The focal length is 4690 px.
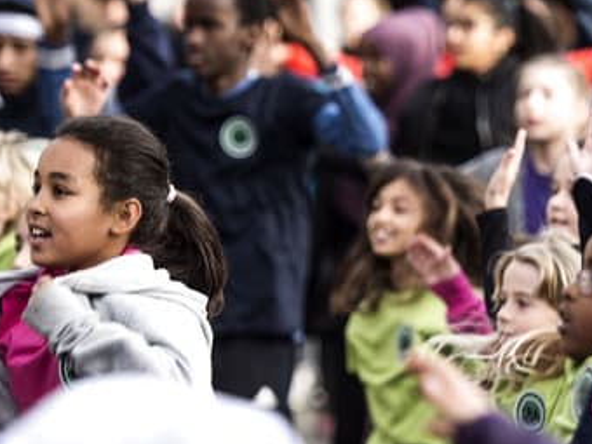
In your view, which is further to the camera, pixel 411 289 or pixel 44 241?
pixel 411 289

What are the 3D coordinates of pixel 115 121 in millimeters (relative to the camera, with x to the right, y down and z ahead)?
(-434, -243, 11332)

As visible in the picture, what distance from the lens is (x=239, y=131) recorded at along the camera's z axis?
1677 cm

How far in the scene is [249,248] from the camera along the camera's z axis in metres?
16.7

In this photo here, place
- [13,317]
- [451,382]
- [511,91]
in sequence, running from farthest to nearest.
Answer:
[511,91]
[13,317]
[451,382]

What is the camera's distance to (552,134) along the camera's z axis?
17440 mm

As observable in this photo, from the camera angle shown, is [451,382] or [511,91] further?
[511,91]

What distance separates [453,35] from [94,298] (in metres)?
10.3

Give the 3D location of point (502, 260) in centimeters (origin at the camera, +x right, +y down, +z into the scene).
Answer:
(57, 11, 1299)

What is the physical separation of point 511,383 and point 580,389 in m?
0.83

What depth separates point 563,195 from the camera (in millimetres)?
14080

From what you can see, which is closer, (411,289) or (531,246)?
(531,246)

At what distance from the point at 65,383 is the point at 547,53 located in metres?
11.6

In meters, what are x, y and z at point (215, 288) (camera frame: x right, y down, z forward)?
(-0.21, 0.17, 12.04)

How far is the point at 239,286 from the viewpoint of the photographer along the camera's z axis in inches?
652

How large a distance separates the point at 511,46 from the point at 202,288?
922 centimetres

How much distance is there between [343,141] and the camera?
16.8 meters

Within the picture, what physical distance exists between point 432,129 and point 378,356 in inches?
216

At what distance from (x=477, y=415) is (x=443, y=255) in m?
7.97

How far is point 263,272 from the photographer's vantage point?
16.6 metres

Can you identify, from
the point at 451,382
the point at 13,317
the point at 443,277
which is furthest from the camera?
the point at 443,277

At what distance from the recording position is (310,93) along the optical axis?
16840 mm

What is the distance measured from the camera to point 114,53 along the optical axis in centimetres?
2265
